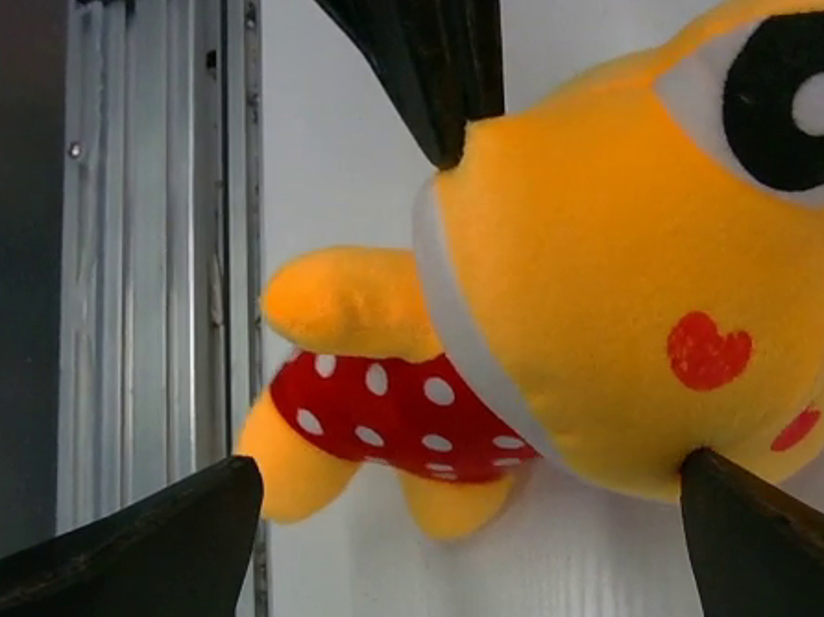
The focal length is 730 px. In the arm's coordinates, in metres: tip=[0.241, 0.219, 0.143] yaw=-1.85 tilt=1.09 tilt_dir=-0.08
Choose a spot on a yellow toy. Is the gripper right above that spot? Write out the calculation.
Yellow toy: pixel (664, 266)
Where the gripper would land: (602, 485)
Error right in the picture: about 0.044 m
Error up in the picture: about 0.032 m
Picture right, in the arm's axes = (cos(yaw), sin(yaw)) = (cos(-1.85), sin(-1.85)) = (-0.276, -0.961)
Picture up, in the arm's axes = (-sin(yaw), cos(yaw)) = (0.961, -0.276)
Move = error right * picture right + error up * picture up = 0.044 * (-0.276, -0.961) + 0.032 * (0.961, -0.276) = (0.019, -0.051) m
Goal = tip + move = (0.241, 0.219) + (0.019, -0.051) = (0.260, 0.168) m
Distance to move = sqrt(0.019^2 + (-0.051)^2) = 0.054 m
Lined up (within 0.02 m)? 0.054 >= 0.02, so no
